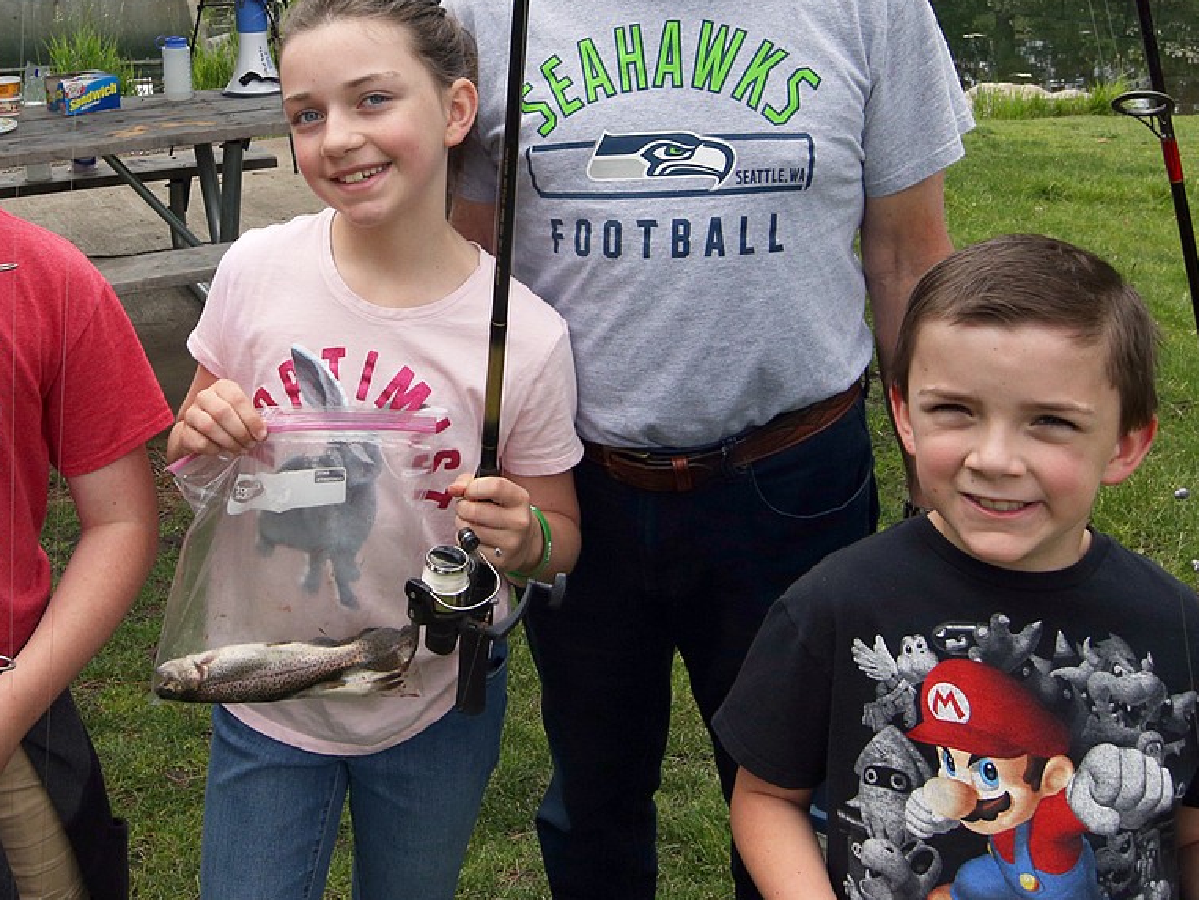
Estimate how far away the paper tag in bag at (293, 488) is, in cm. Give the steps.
Edges: (230, 494), (346, 487)
Real span ≈ 13.0 cm
Apparent span = √((346 − 230)² + (494 − 487)²) = 116 px
Focal length ≈ 1420 px
Depth = focal length × real span / apparent span = 1420 × 13.0 / 116 = 159.1 cm
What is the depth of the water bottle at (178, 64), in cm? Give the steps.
Edges: (174, 35), (178, 100)
Real span ≈ 26.8 cm
Apparent span = √((178 − 174)² + (100 − 35)²) = 65 px
Depth = focal length × real span / apparent span = 1420 × 26.8 / 65 = 585.5 cm
